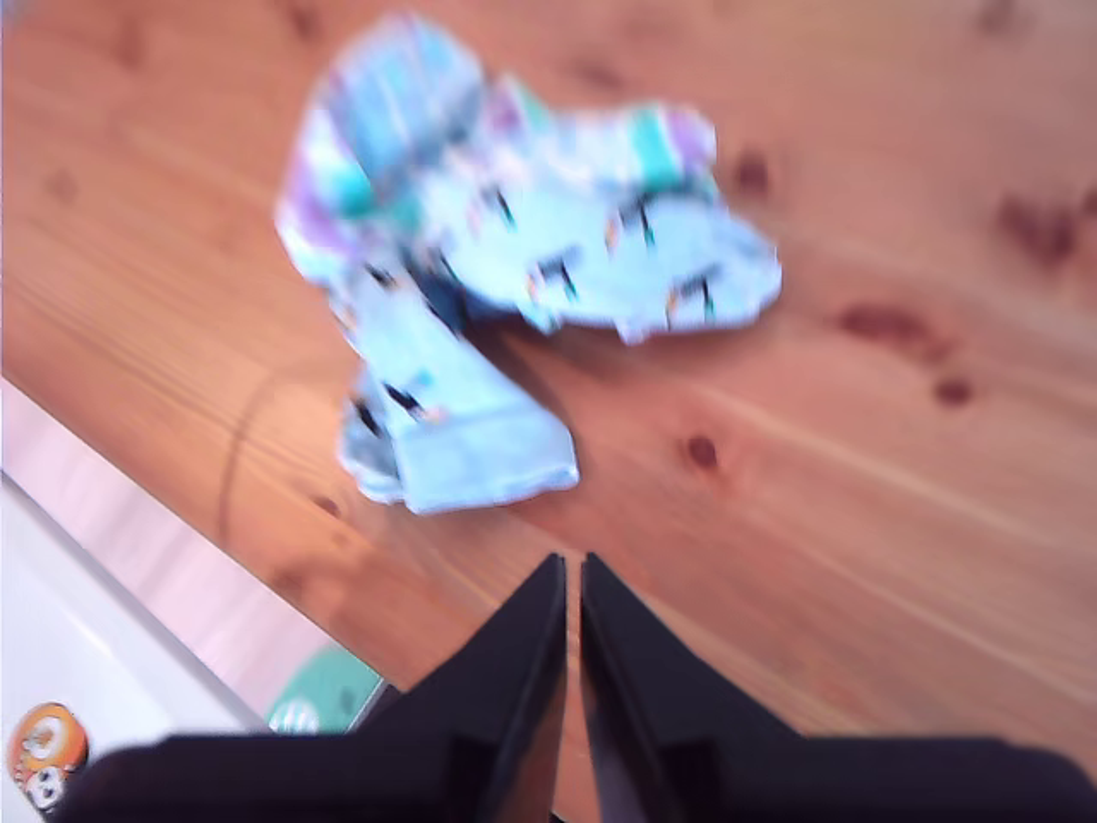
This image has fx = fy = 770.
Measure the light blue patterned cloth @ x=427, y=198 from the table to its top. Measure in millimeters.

67 mm

